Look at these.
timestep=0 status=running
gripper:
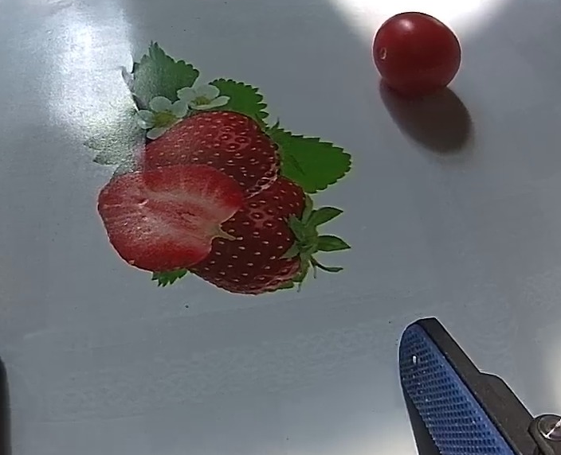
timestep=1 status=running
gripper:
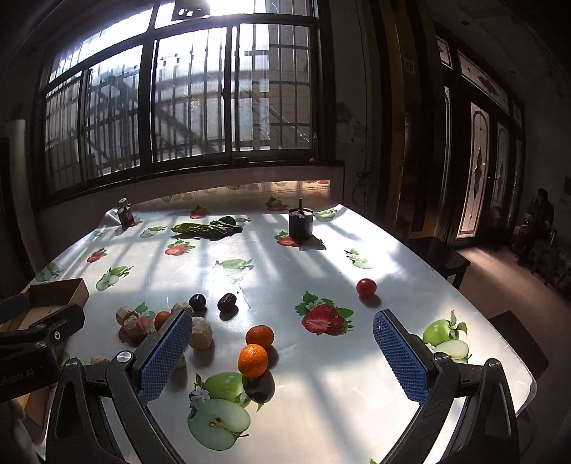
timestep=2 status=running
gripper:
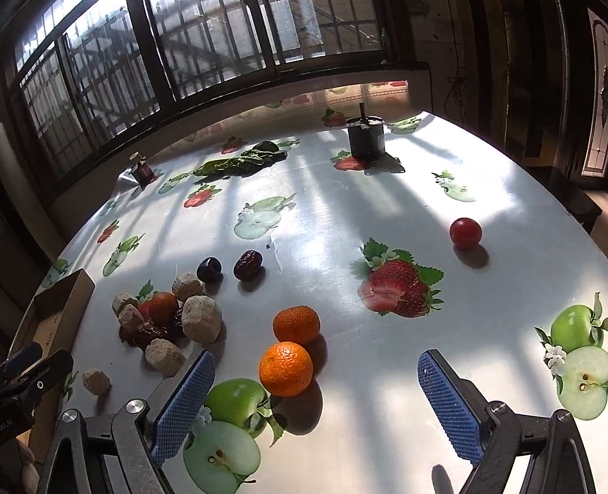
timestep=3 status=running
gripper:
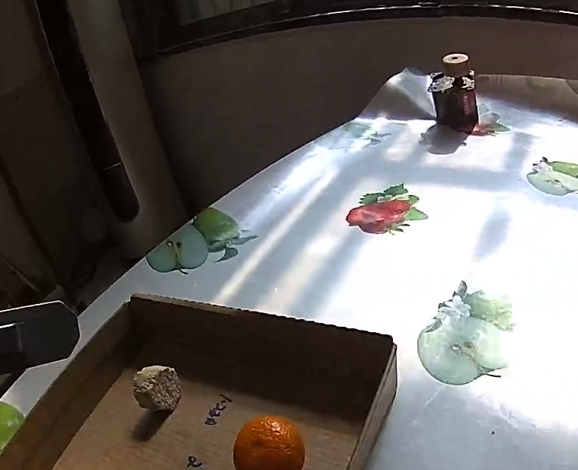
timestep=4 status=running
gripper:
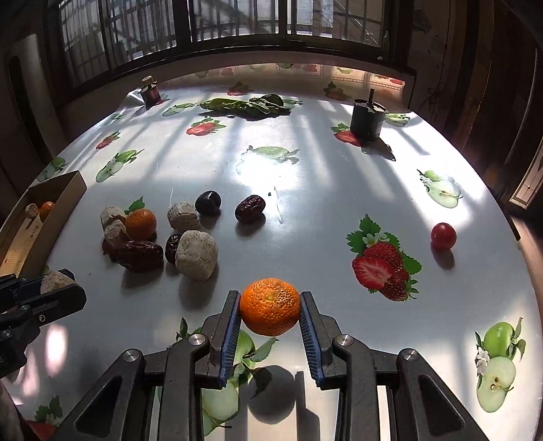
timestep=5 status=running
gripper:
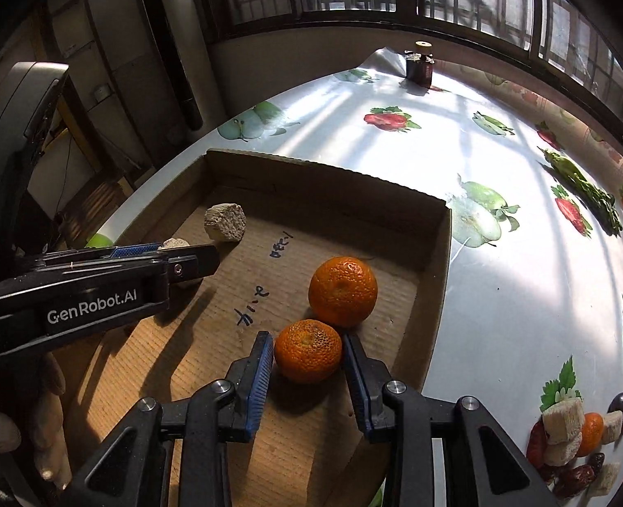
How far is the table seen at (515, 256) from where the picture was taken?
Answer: 6.0 inches
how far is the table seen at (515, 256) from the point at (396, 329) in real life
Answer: 4.8 inches
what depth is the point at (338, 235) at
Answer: 6.7 inches
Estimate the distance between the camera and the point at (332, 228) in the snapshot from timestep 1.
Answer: 21.9 inches
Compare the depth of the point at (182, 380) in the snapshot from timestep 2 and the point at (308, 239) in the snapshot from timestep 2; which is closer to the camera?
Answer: the point at (182, 380) in the snapshot from timestep 2
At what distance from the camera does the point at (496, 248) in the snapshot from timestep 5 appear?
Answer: 6.2 inches
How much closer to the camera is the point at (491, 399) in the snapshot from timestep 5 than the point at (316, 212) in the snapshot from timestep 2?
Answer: 8.2 inches
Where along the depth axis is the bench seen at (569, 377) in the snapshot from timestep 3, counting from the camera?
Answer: 8.6 inches
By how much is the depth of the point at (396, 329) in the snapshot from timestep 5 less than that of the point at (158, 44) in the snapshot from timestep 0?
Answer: 1.2 inches
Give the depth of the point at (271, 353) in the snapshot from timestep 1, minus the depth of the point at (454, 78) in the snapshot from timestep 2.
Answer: -30.6 inches
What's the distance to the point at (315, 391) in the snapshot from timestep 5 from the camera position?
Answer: 4.5 inches
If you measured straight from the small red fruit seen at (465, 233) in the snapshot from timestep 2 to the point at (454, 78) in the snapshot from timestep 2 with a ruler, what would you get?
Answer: 53.1 inches
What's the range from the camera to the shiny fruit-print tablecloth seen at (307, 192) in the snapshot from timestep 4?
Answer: 9.7 inches
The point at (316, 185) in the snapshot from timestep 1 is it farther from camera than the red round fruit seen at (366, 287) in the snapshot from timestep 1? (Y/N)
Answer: Y
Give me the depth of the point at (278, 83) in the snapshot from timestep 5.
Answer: 51.2 inches
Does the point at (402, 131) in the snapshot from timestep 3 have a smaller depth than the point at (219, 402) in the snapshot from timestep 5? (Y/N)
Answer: N
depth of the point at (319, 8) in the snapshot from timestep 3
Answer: 58.5 inches
